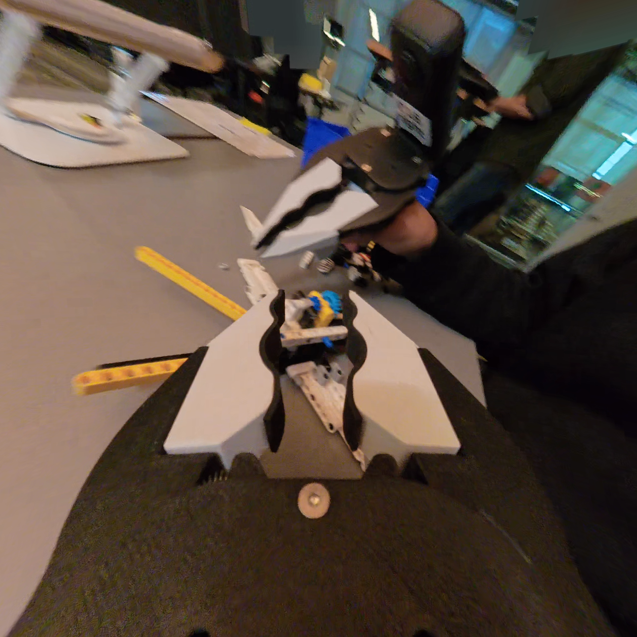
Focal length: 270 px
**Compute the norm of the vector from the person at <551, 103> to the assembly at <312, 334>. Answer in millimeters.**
1937

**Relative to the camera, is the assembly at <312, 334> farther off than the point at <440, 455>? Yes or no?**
yes

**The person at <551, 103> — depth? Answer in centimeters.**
131.5

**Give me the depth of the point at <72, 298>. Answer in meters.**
0.190

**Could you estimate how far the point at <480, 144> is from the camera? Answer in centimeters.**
184.2

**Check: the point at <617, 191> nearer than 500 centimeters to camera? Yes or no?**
yes

